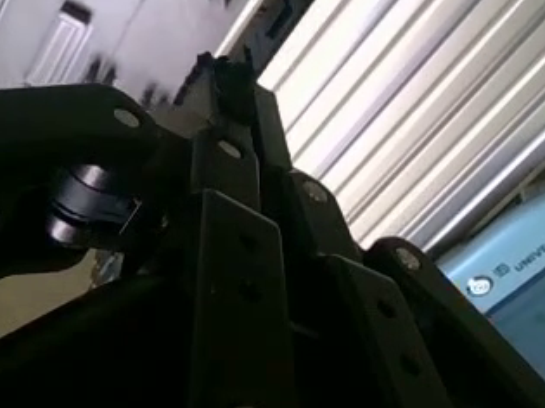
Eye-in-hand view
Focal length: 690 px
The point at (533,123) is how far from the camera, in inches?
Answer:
17.4 inches
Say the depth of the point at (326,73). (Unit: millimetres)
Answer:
412 millimetres
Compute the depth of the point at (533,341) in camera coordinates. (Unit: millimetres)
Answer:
504 millimetres
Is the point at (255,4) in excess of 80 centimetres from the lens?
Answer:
no
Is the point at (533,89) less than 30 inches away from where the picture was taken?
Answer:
yes
